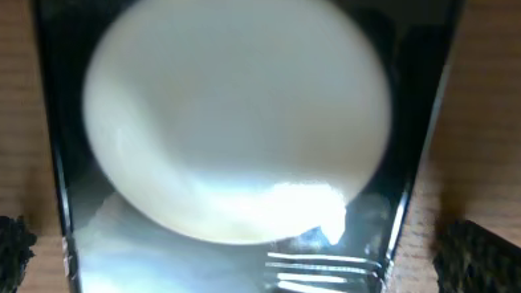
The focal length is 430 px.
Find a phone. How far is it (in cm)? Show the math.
Pixel: (232, 118)
Opposite edges: (45, 91), (440, 91)
Apparent size = 440 - 45 = 395 px
Physical size ≈ 7.2 cm
Distance from the camera = focal length * physical size / apparent size = 430 * 7.2 / 395 = 7.8 cm
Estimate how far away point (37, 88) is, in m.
0.09
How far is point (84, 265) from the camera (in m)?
0.10
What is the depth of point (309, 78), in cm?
7.4
